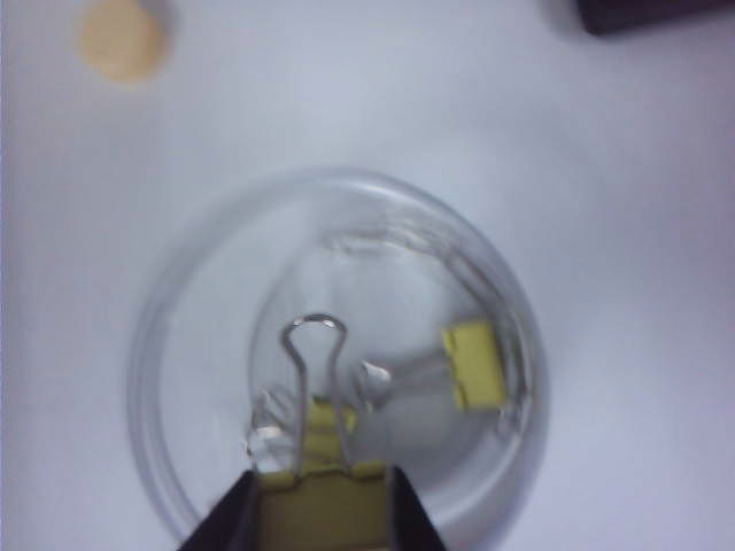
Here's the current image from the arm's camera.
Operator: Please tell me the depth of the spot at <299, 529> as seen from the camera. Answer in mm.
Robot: 91 mm
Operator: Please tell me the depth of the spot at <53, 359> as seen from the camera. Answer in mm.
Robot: 210 mm
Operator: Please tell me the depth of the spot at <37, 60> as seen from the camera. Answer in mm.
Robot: 228 mm
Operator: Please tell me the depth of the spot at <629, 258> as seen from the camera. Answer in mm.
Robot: 168 mm
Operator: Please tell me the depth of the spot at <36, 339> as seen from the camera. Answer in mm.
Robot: 212 mm
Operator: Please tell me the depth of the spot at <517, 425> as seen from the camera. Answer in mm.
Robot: 170 mm
